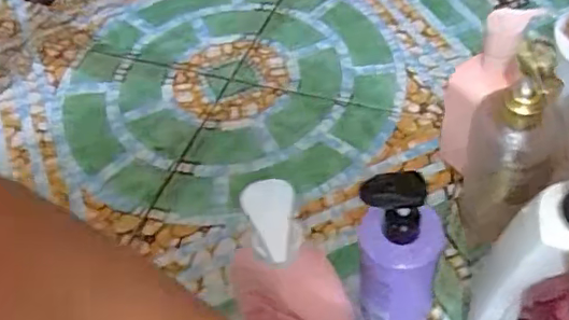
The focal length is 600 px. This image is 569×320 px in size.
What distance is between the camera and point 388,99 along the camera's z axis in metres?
0.704

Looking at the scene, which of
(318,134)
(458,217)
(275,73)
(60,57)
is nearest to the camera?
(458,217)

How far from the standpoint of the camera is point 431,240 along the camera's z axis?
0.419 metres

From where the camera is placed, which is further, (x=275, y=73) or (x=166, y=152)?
(x=275, y=73)

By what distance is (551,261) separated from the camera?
1.043ft

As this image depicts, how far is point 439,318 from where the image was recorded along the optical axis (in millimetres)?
513

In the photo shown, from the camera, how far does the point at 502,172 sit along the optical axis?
1.605 ft

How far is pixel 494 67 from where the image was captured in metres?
0.503

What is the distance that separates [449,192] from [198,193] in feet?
0.855

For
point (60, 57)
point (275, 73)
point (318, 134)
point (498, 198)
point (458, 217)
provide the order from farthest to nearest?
point (60, 57)
point (275, 73)
point (318, 134)
point (458, 217)
point (498, 198)

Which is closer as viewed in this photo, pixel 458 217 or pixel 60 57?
pixel 458 217

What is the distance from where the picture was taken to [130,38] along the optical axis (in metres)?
0.864

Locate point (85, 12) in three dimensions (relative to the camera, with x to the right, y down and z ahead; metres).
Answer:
(-0.287, -0.213, 0.922)

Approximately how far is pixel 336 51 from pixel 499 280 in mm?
476

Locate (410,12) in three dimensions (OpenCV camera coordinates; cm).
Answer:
(17.2, -20.0, 81.8)

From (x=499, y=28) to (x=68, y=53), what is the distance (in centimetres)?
58.7

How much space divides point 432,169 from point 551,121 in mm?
181

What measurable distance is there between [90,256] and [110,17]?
729mm

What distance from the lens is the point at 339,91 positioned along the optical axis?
2.375ft

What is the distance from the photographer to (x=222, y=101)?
74.2 centimetres

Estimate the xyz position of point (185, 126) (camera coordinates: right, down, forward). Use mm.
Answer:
(-114, -38, 718)

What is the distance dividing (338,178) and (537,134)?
22.7 cm

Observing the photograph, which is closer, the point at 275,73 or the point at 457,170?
the point at 457,170
